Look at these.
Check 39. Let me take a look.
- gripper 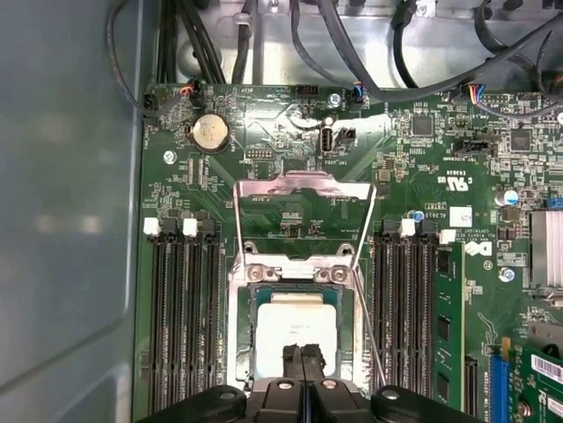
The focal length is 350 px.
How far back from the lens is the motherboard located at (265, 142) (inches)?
The depth of the motherboard located at (265, 142) is 7.9 inches.
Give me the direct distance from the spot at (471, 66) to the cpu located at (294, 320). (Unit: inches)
Measured point to point, the spot at (471, 66) and the cpu located at (294, 320) are 7.5 inches apart.
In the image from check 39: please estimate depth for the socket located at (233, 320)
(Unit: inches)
Measured from the camera, the socket located at (233, 320) is 7.7 inches away.
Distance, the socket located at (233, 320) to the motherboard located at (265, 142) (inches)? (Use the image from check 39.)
The estimated distance from the motherboard located at (265, 142) to the socket located at (233, 320) is 4.0 inches.
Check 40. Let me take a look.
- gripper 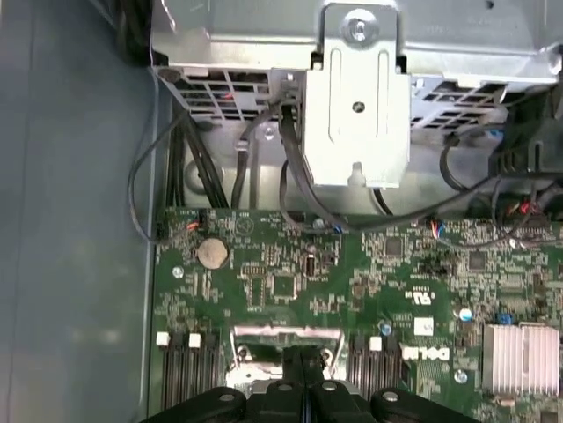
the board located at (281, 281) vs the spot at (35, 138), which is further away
Comparing how far the board located at (281, 281) and the spot at (35, 138) are from the camera, the farther is the board located at (281, 281).
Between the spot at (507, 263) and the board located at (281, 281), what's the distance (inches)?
Going straight from the spot at (507, 263) to the board located at (281, 281) covers 6.1 inches.
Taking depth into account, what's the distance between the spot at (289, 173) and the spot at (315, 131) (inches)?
The spot at (289, 173) and the spot at (315, 131) sit about 3.8 inches from each other.
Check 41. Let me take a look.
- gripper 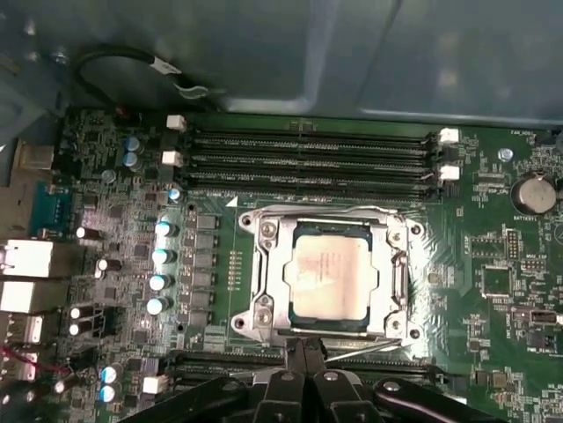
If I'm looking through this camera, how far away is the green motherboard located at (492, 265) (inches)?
Looking through the camera, the green motherboard located at (492, 265) is about 7.5 inches away.
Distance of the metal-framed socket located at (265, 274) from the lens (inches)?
From the lens, the metal-framed socket located at (265, 274) is about 7.3 inches away.
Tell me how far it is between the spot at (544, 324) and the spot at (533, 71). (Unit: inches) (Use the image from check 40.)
The direct distance between the spot at (544, 324) and the spot at (533, 71) works out to 6.7 inches.
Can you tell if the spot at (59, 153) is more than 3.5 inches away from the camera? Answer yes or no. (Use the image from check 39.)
Yes.
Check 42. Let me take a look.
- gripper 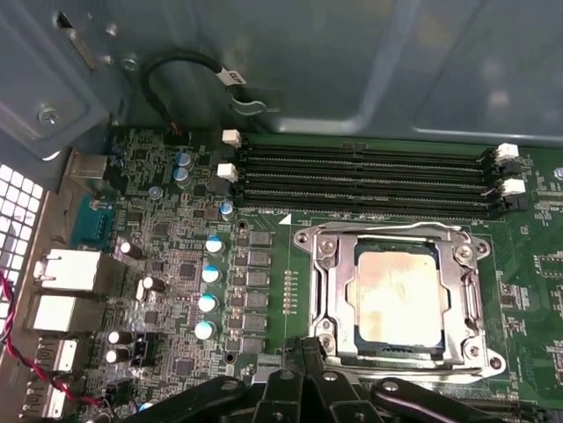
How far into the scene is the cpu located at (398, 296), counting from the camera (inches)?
The distance between the lens and the cpu located at (398, 296) is 6.6 inches.
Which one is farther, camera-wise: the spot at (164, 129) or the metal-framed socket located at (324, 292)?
Between the spot at (164, 129) and the metal-framed socket located at (324, 292), the object deeper in the scene is the spot at (164, 129).
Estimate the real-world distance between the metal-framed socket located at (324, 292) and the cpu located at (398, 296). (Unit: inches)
From the metal-framed socket located at (324, 292) to the cpu located at (398, 296) it is 1.4 inches.
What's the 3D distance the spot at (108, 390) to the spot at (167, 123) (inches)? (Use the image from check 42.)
The straight-line distance between the spot at (108, 390) and the spot at (167, 123) is 5.1 inches.
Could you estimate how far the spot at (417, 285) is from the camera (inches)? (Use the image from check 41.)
The scene depth at the spot at (417, 285) is 7.5 inches.
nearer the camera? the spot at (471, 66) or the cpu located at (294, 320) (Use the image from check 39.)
Checking the spot at (471, 66) against the cpu located at (294, 320), the one with less depth is the cpu located at (294, 320).
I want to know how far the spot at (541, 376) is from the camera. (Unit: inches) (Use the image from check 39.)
Relative to the camera, the spot at (541, 376) sits at a depth of 6.4 inches.
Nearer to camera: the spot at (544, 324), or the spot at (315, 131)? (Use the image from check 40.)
Depth-wise, of the spot at (544, 324) and the spot at (315, 131), the nearer is the spot at (315, 131).
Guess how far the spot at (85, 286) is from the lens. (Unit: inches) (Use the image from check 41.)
Along the camera's viewing axis, the spot at (85, 286) is 7.5 inches out.
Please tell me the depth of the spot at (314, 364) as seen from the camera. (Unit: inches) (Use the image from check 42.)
Along the camera's viewing axis, the spot at (314, 364) is 4.9 inches out.
